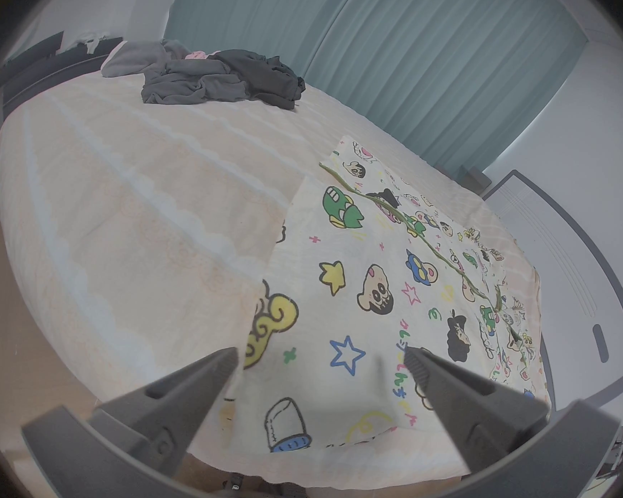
delta depth the point at 335,198 vs the point at 189,324? Report lengths in inches. Just the number. 3.3
